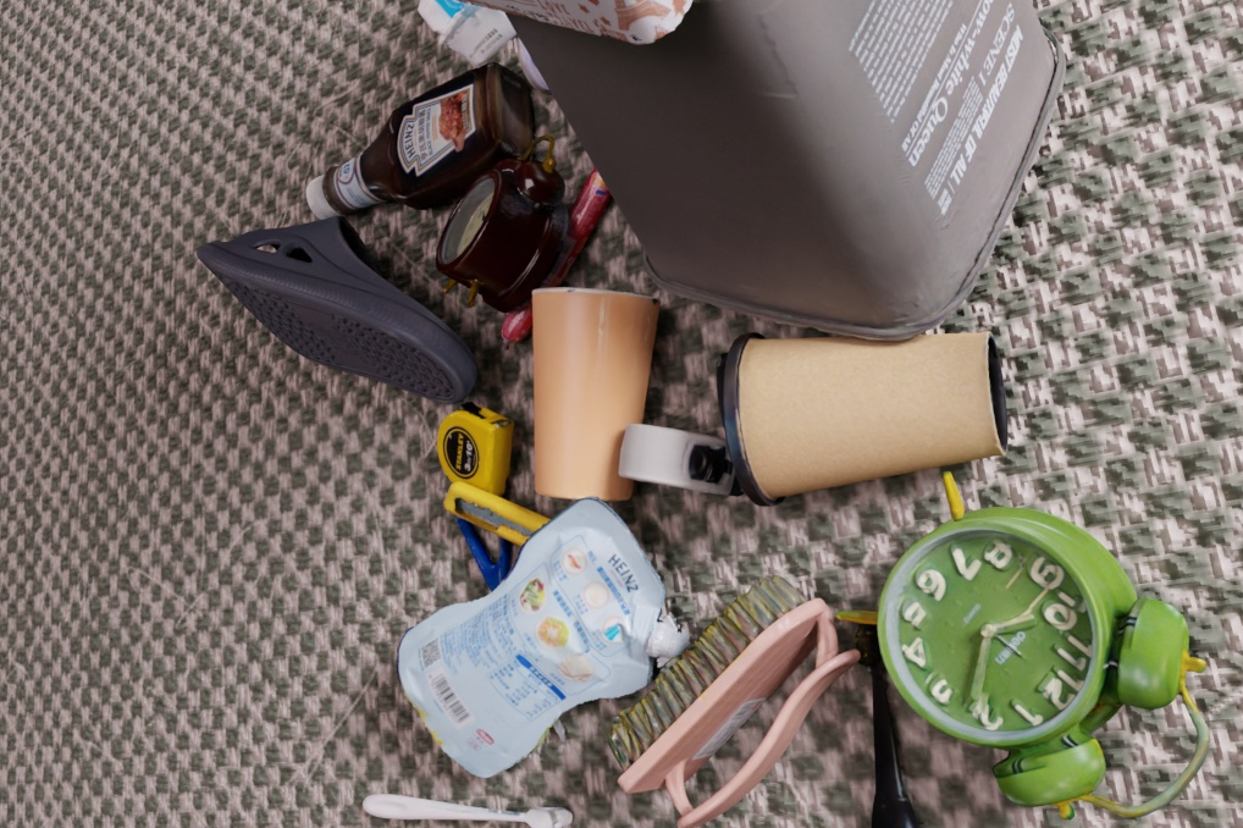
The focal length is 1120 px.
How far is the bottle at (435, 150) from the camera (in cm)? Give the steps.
Edge pixels: (317, 218), (530, 87)
Physical size parallel to the image plane ≈ 18.1 cm
Size in pixels = √((530 − 317)² + (218 − 87)²) = 250 px
Distance from the camera = focal length × physical size ÷ size in pixels = 1120 × 18.1 ÷ 250 = 81.1 cm
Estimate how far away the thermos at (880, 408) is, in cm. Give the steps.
Edge pixels: (722, 419), (1003, 391)
Physical size parallel to the image plane ≈ 14.4 cm
Size in pixels = √((1003 − 722)² + (419 − 391)²) = 282 px
Distance from the camera = focal length × physical size ÷ size in pixels = 1120 × 14.4 ÷ 282 = 57.2 cm
